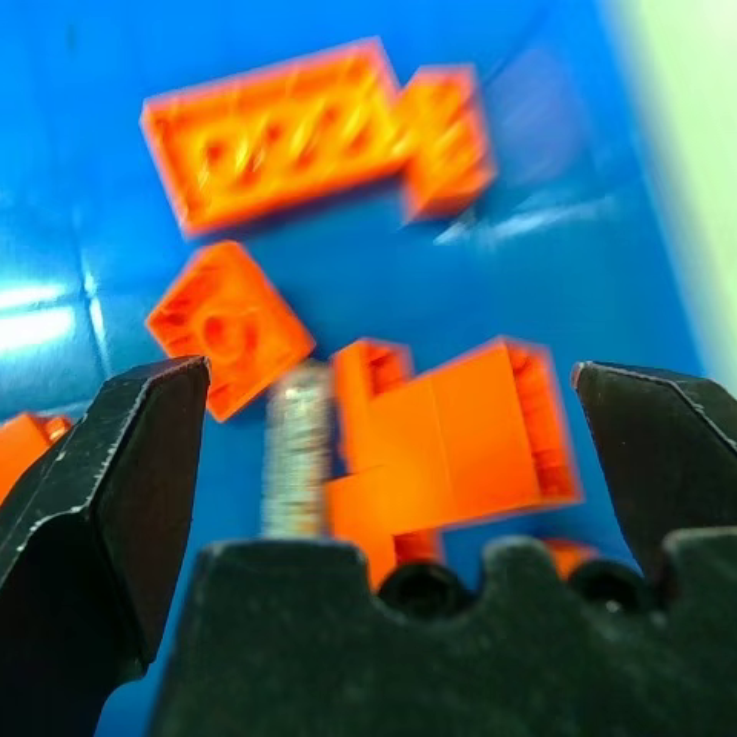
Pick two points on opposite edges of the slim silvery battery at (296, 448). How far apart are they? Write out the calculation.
Physical size ≈ 1.7 cm
Opposite edges: (264, 447), (331, 450)
Size in pixels = √((331 − 264)² + (450 − 447)²) = 67 px
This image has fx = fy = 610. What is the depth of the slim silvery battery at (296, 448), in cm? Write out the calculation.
Depth = focal length × physical size ÷ size in pixels = 610 × 1.7 ÷ 67 = 15.5 cm
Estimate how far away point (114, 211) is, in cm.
15.5
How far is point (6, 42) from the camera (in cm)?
15.9
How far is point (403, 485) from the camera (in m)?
0.131
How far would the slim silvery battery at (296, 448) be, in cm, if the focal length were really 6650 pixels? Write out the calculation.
Depth = focal length × physical size ÷ size in pixels = 6650 × 1.7 ÷ 67 = 168.7 cm
